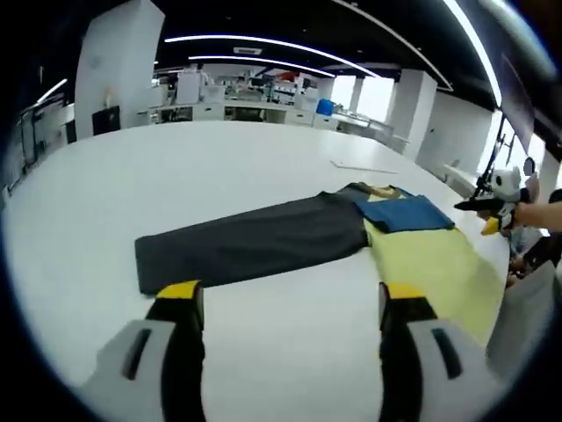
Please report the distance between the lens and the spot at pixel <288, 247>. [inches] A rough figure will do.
9 inches
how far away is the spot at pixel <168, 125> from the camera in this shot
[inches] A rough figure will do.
27 inches
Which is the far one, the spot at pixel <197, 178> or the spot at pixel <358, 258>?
The spot at pixel <197, 178>
